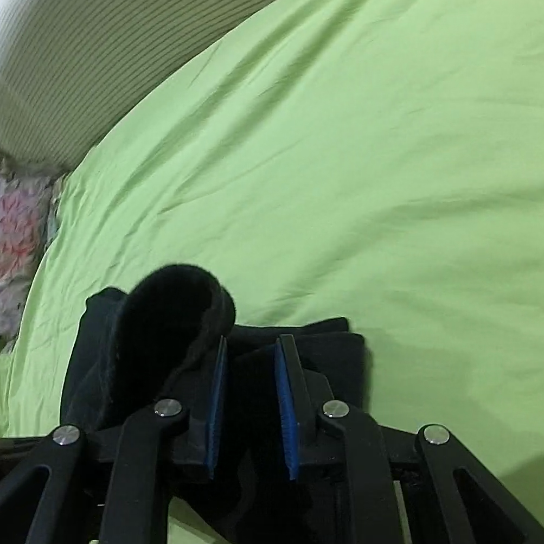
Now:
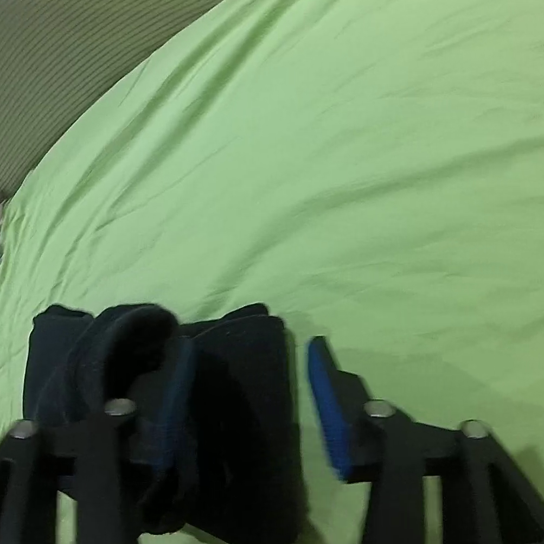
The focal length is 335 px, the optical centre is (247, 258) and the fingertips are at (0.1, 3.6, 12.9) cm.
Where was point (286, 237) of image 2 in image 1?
[371, 245]
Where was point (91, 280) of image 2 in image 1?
[151, 265]
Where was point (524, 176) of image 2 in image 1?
out of view
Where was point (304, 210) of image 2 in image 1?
[391, 218]
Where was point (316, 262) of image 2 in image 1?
[402, 278]
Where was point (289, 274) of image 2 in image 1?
[373, 288]
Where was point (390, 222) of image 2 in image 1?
[484, 243]
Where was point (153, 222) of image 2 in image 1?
[222, 211]
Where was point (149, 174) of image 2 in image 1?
[220, 160]
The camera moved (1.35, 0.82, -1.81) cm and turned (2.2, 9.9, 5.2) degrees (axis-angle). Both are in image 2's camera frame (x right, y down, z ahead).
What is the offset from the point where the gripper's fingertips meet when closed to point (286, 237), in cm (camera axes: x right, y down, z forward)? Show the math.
In image 1: (371, 245)
Lens distortion: too large to triangulate
Estimated depth ~ 21.0 cm
Right of the camera = (x - centre x) * depth / focal length = (286 - 247) * 21.0 / 335 = 2.4 cm
Down from the camera = (y - centre y) * depth / focal length = (237 - 258) * 21.0 / 335 = -1.3 cm
From the fingertips = (right, down, depth) - fingertips = (2.4, -1.3, 21.0) - (0.1, 3.6, 12.9) = (2.3, -4.9, 8.1) cm
Is that point where the fingertips would close? no
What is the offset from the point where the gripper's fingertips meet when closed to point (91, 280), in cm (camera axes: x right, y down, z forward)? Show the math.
In image 1: (151, 265)
Lens distortion: too large to triangulate
Estimated depth ~ 32.9 cm
Right of the camera ~ -16.7 cm
Down from the camera ~ 2.4 cm
From the fingertips = (right, down, depth) - fingertips = (-16.7, 2.4, 32.9) - (0.1, 3.6, 12.9) = (-16.8, -1.2, 20.0) cm
Is that point where the fingertips would close? no
